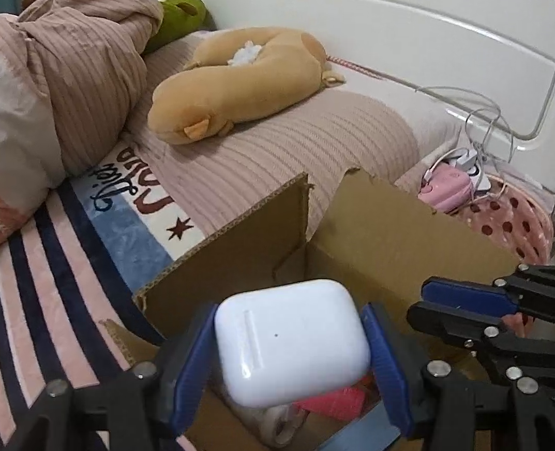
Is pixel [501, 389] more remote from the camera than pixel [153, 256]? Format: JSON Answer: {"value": false}
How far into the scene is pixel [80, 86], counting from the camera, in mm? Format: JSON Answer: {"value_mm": 390}
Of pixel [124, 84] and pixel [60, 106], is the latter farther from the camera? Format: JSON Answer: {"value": false}
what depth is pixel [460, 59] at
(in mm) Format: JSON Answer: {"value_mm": 427}
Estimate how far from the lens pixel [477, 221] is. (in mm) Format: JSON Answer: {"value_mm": 387}
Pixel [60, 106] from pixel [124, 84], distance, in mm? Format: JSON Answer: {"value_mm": 122}
